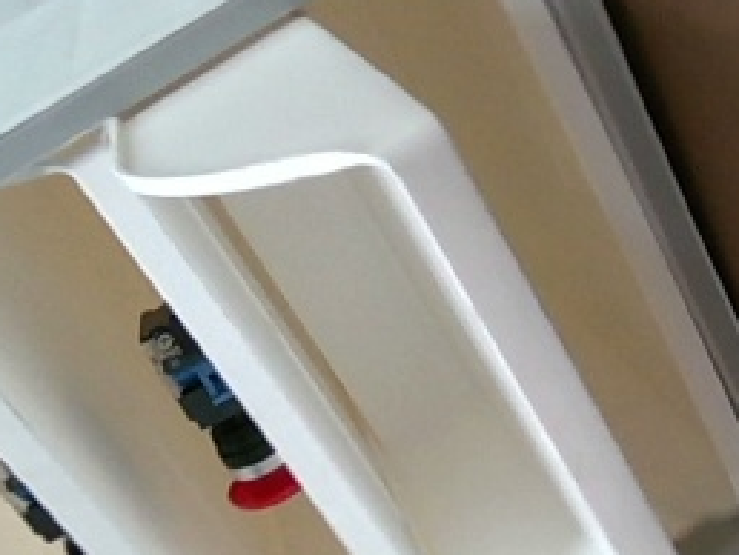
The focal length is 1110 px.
Out of pixel (651, 141) and pixel (213, 155), which is closer in? Answer: pixel (213, 155)
What's the depth of pixel (365, 81) in this frame? Answer: 10.0 inches
Tell me how far into the scene pixel (694, 124) sits, measured from the camera. Answer: 13.1 inches
